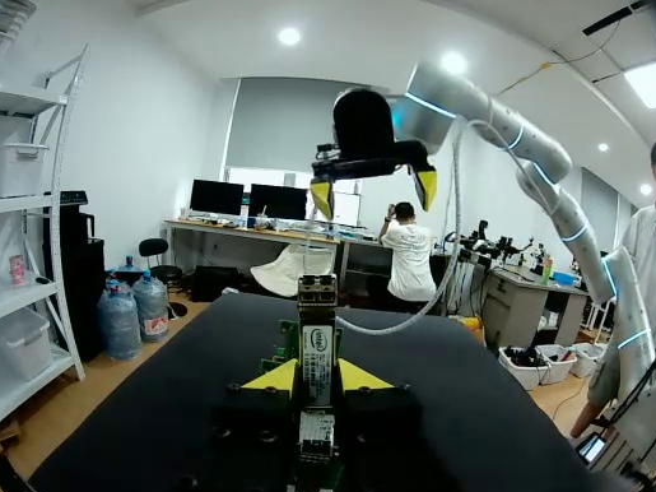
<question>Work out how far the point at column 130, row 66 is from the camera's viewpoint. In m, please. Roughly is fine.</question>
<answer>around 1.33 m</answer>
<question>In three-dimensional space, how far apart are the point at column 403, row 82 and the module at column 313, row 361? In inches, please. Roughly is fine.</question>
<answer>around 125 in</answer>
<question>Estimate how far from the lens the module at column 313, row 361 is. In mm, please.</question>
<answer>around 107 mm</answer>
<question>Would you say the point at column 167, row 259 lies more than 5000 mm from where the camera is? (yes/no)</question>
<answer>no</answer>
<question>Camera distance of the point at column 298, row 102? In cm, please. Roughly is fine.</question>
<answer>around 289 cm</answer>
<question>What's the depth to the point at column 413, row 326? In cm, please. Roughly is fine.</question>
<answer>around 64 cm</answer>
